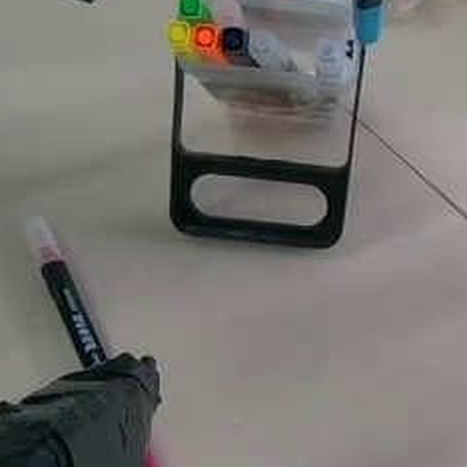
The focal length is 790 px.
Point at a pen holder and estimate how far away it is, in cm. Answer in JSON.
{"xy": [302, 12], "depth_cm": 30.3}
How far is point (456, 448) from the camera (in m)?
0.28
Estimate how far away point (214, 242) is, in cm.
34.5
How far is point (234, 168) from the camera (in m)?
0.33
